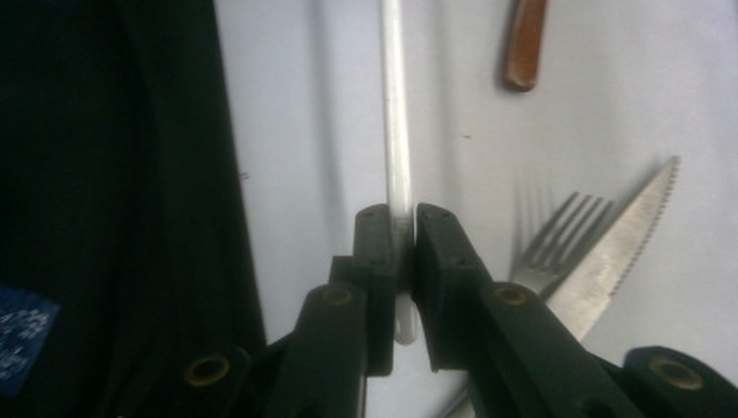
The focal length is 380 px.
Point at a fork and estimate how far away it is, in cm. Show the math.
Location: (559, 246)
Endpoints: (544, 227), (581, 256)
Apparent size = √((581 - 544)² + (256 - 227)²) = 47 px
True size ≈ 2.1 cm
Depth = focal length × true size / apparent size = 380 × 2.1 / 47 = 17.0 cm
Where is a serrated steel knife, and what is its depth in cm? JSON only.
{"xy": [580, 298], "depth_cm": 16.1}
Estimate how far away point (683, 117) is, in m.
0.177
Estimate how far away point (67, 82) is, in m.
0.165
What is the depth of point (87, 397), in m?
0.185
